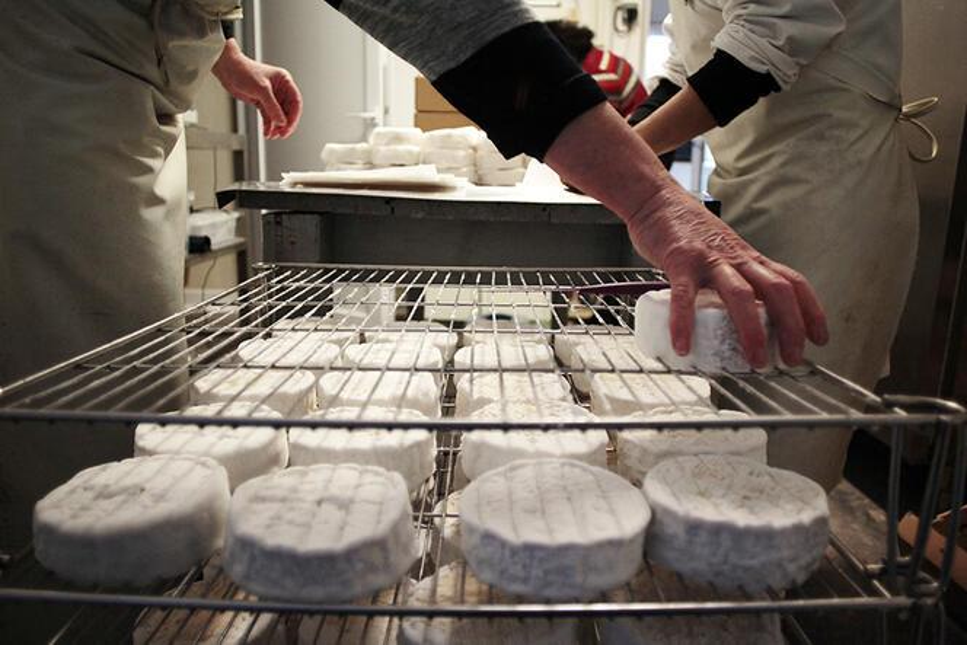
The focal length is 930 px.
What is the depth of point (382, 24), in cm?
55.4
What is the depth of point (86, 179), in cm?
73.3
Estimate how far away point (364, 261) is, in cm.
98.6
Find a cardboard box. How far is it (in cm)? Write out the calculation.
Location: (440, 120)
Endpoints: (414, 120), (475, 124)
Size in the image = √((475 − 414)² + (124 − 120)²) = 61 px
Real size ≈ 13.2 cm
Distance from the camera = focal length × real size ÷ size in the image = 930 × 13.2 ÷ 61 = 201.2 cm
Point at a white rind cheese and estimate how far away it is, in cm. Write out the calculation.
Location: (133, 520)
Endpoints: (34, 545), (229, 494)
Size in the image = √((229 − 34)² + (545 − 494)²) = 202 px
Real size ≈ 10.5 cm
Distance from the camera = focal length × real size ÷ size in the image = 930 × 10.5 ÷ 202 = 48.3 cm
